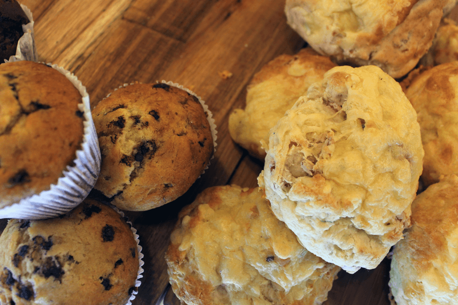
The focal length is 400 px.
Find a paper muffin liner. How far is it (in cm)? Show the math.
Location: (201, 102)
Edges: (125, 83), (217, 137)
Span in the image = sqrt((217 - 125)^2 + (137 - 83)^2) = 107 px
Real span: about 6.4 cm
Distance from the camera = focal length * real span / span in the image = 400 * 6.4 / 107 = 23.9 cm
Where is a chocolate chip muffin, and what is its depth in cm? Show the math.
Location: (150, 144)
Edges: (127, 209), (170, 85)
Span in the image = sqrt((170 - 127)^2 + (209 - 85)^2) = 131 px
Real span: about 6.7 cm
Distance from the camera = focal length * real span / span in the image = 400 * 6.7 / 131 = 20.5 cm
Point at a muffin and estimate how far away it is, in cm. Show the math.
Location: (346, 166)
Edges: (336, 264), (357, 68)
Span in the image = sqrt((357 - 336)^2 + (264 - 68)^2) = 197 px
Real span: about 8.9 cm
Distance from the camera = focal length * real span / span in the image = 400 * 8.9 / 197 = 18.1 cm
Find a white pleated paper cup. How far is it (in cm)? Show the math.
Location: (26, 41)
Edges: (23, 60), (30, 10)
Span in the image = sqrt((30 - 23)^2 + (60 - 10)^2) = 50 px
Real span: about 2.8 cm
Distance from the camera = focal length * real span / span in the image = 400 * 2.8 / 50 = 22.4 cm
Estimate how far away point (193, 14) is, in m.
0.289
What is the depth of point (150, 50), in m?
0.276
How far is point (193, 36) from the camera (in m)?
0.285
